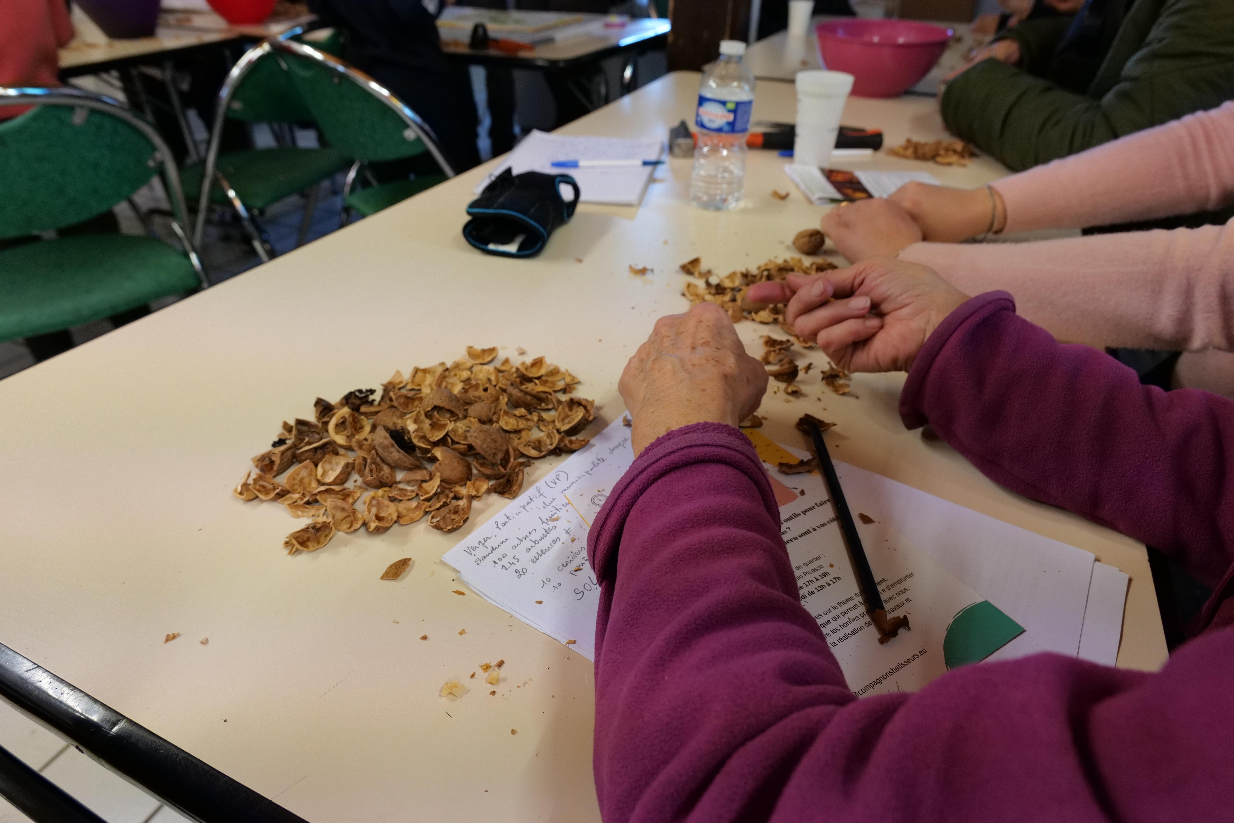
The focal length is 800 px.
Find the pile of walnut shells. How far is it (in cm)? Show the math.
Pixel: (418, 445)
Edge pixels: (236, 495), (591, 401)
Apparent span = √((591 − 236)² + (495 − 401)²) = 367 px
Actual span ≈ 26.3 cm
Depth = focal length × actual span / apparent span = 800 × 26.3 / 367 = 57.3 cm
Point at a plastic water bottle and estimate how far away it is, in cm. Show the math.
Pixel: (722, 130)
Edge pixels: (713, 209), (732, 40)
Apparent span = √((732 − 713)² + (209 − 40)²) = 170 px
Actual span ≈ 20.8 cm
Depth = focal length × actual span / apparent span = 800 × 20.8 / 170 = 97.9 cm
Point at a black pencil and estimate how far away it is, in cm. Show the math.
Pixel: (854, 541)
Edge pixels: (807, 415), (888, 639)
Apparent span = √((888 − 807)² + (639 − 415)²) = 238 px
Actual span ≈ 14.6 cm
Depth = focal length × actual span / apparent span = 800 × 14.6 / 238 = 49.1 cm
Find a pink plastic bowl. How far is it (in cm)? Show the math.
Pixel: (881, 52)
Edge pixels: (818, 51), (942, 54)
Apparent span = √((942 − 818)² + (54 − 51)²) = 124 px
Actual span ≈ 20.4 cm
Depth = focal length × actual span / apparent span = 800 × 20.4 / 124 = 131.6 cm
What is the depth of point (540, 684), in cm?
43.4
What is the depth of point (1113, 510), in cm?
51.2
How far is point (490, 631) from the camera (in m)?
0.460
